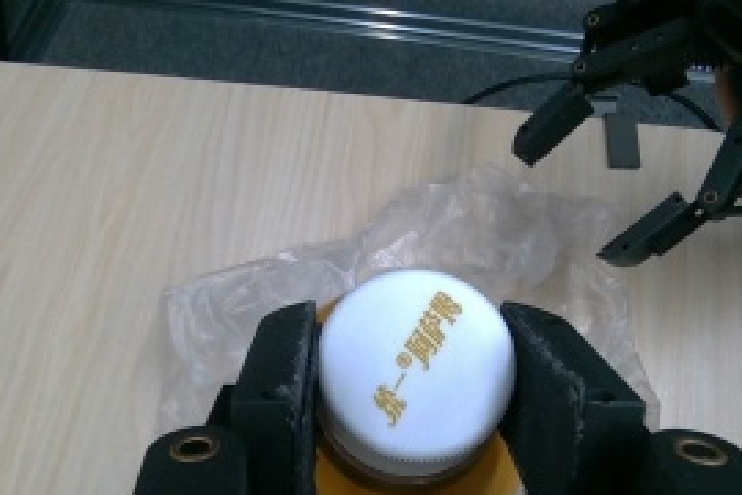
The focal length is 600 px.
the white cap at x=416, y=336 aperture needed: 0.030 metres
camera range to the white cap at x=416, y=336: 0.092 metres
